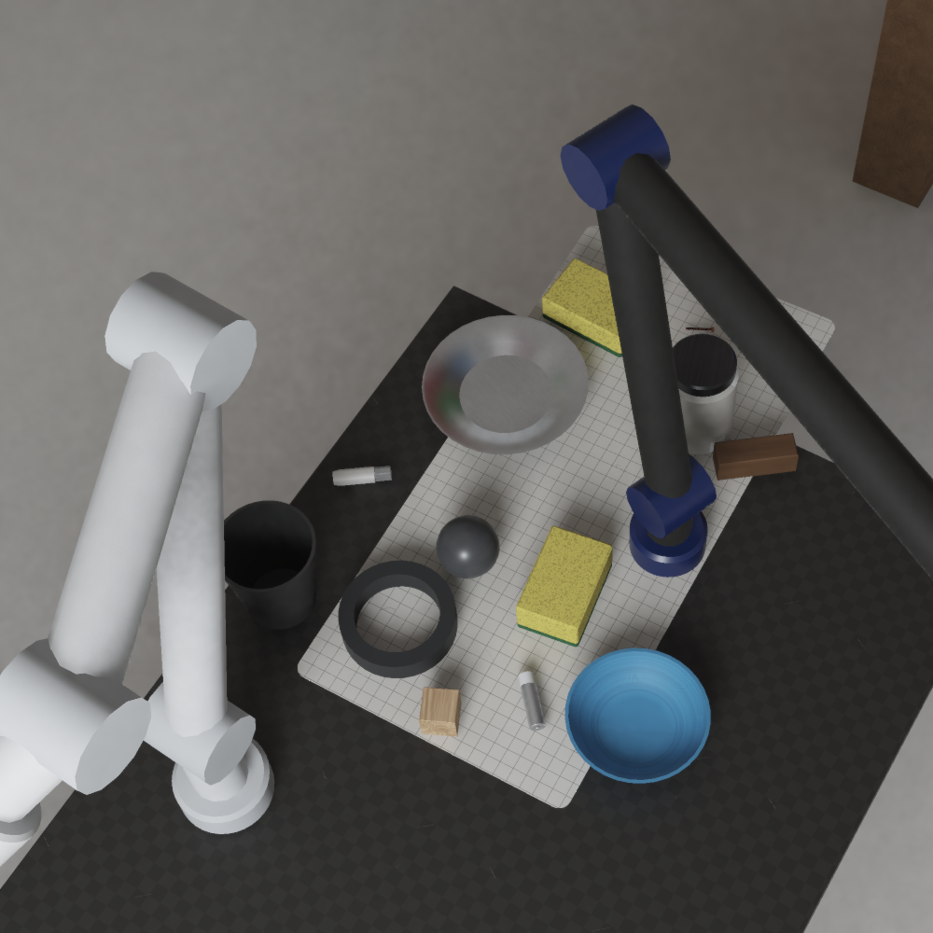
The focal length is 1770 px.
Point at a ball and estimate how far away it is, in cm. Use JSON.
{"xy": [467, 547], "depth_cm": 154.9}
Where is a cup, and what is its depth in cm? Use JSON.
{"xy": [271, 561], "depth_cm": 159.5}
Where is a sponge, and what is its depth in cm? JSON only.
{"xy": [583, 306], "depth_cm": 169.9}
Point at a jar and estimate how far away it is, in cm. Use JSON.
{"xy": [706, 389], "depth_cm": 154.9}
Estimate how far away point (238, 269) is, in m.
2.959
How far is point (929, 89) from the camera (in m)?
2.708
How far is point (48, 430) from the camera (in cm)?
281.7
